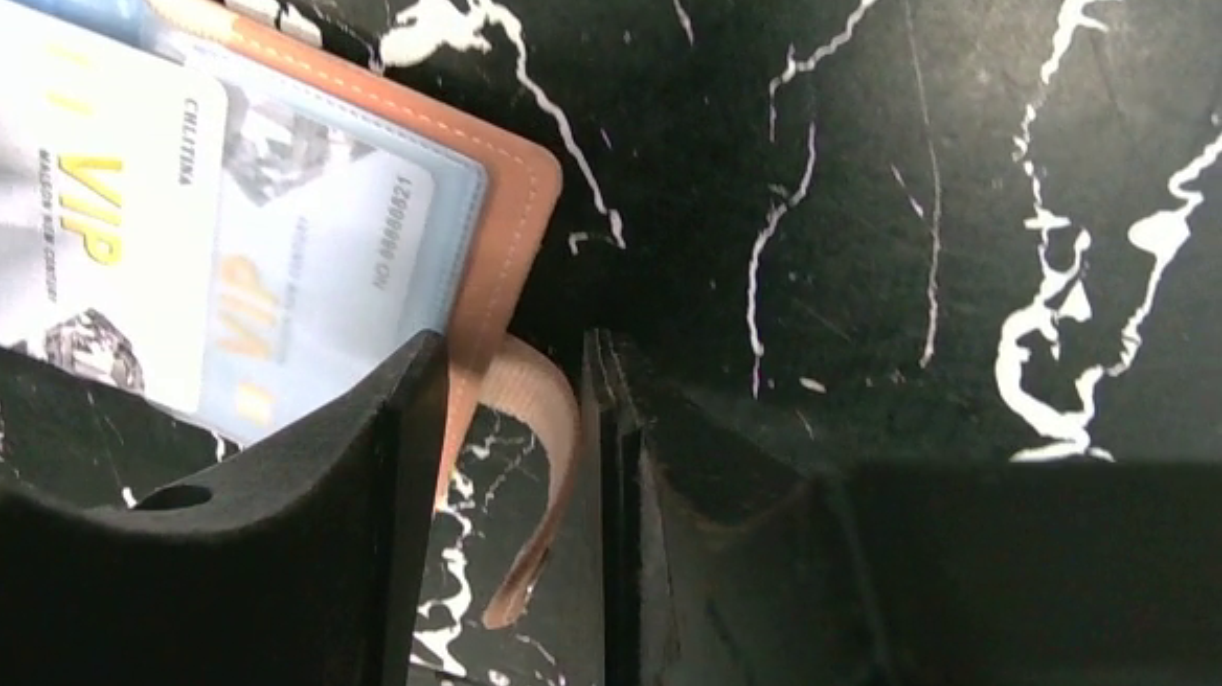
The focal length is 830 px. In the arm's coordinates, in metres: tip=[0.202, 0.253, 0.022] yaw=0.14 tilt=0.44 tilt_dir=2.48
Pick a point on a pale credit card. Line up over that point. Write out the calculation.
Pale credit card: pixel (76, 139)
Where the gripper would land: (519, 333)
Gap right in the image ≈ -0.080 m
Gap up in the image ≈ 0.032 m
Image right, in the arm's axes = (cos(yaw), sin(yaw)) = (cos(0.14), sin(0.14)) = (0.990, 0.140)
Image up, in the arm's axes = (-sin(yaw), cos(yaw)) = (-0.140, 0.990)
Move = gap right · image right + gap up · image up = -0.080 · (0.990, 0.140) + 0.032 · (-0.140, 0.990) = (-0.084, 0.020) m
Goal = tip + move = (0.202, 0.253) + (-0.084, 0.020) = (0.118, 0.273) m
Distance to move = √((-0.084)² + 0.020²) = 0.086 m
Lined up already (within 0.02 m)? 0.086 ≥ 0.02, so no
